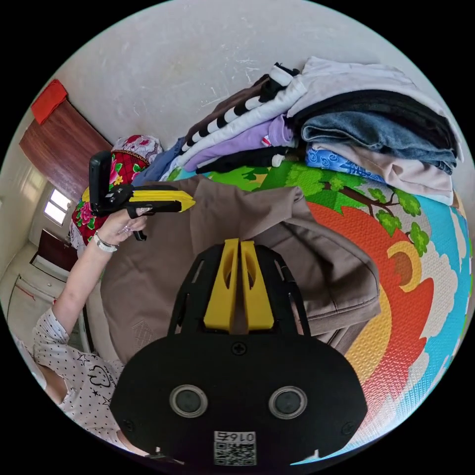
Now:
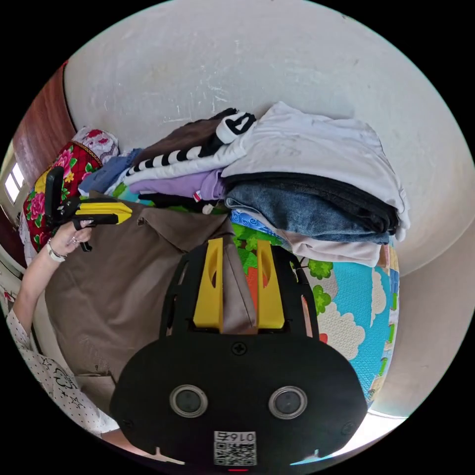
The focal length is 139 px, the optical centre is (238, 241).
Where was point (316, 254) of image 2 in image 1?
[405, 184]
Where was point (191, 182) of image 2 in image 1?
[255, 131]
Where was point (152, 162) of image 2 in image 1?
[207, 128]
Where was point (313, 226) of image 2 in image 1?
[399, 139]
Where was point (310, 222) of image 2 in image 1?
[395, 136]
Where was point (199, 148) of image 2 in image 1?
[256, 97]
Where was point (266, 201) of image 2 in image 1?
[347, 122]
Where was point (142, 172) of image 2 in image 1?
[197, 144]
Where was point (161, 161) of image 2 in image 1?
[217, 124]
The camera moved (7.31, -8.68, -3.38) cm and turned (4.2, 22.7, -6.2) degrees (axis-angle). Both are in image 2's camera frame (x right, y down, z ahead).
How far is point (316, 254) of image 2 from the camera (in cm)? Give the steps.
Match in image 1: (405, 184)
Lens distortion: too large to triangulate
Depth ≈ 26.6 cm
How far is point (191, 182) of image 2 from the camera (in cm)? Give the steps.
Match in image 1: (255, 131)
Lens distortion: too large to triangulate
Depth ≈ 31.2 cm
